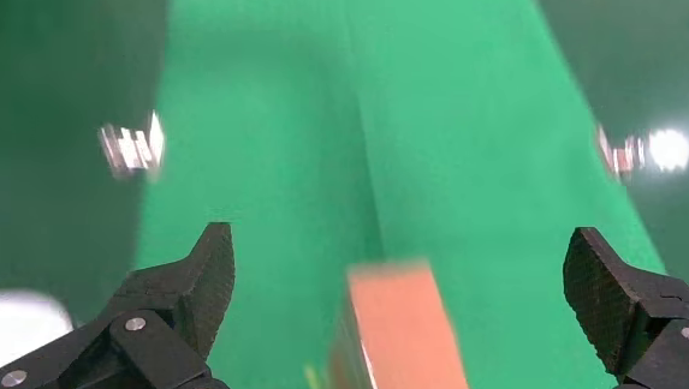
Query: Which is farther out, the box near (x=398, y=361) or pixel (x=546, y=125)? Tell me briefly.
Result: For the box near (x=398, y=361) versus pixel (x=546, y=125), the deeper object is pixel (x=546, y=125).
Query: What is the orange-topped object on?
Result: a green surface
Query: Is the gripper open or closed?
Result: open
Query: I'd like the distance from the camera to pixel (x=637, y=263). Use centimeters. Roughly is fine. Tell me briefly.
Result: Pixel (x=637, y=263) is at a depth of 59cm.
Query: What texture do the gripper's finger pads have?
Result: a fine, bumpy texture
